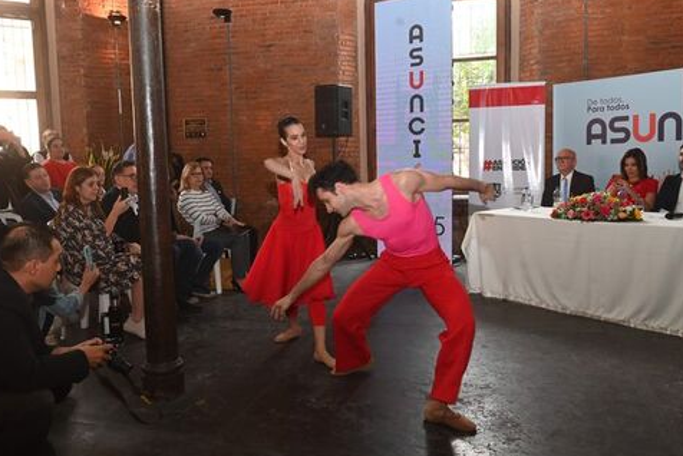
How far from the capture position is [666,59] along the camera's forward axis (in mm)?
6962

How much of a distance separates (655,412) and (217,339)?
2.77 metres

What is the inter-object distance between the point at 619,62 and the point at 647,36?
388mm

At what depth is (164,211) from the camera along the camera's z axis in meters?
3.36

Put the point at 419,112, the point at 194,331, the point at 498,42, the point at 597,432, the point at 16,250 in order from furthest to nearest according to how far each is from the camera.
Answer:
the point at 498,42 → the point at 419,112 → the point at 194,331 → the point at 597,432 → the point at 16,250

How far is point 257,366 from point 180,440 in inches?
40.2

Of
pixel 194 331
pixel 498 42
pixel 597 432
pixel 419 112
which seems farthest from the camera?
pixel 498 42

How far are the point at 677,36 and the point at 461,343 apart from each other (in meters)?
5.70

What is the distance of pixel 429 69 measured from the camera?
243 inches

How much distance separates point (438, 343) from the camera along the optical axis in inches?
169

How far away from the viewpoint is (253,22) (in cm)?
810

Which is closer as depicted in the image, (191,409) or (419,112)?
(191,409)

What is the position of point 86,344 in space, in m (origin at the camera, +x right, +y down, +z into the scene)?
(-1.07, 0.49, 2.69)

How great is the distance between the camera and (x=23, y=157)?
6042 millimetres

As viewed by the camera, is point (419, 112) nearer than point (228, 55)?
Yes

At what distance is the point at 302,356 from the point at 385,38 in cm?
369

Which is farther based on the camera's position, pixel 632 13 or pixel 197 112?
pixel 197 112

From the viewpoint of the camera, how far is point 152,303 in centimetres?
337

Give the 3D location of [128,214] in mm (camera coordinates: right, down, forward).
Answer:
(-1659, -107, 4964)

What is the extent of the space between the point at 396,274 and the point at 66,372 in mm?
1503

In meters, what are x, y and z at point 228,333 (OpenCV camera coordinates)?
(-0.82, 0.76, 4.64)

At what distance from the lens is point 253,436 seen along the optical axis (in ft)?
9.83

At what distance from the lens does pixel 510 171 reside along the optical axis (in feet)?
22.7
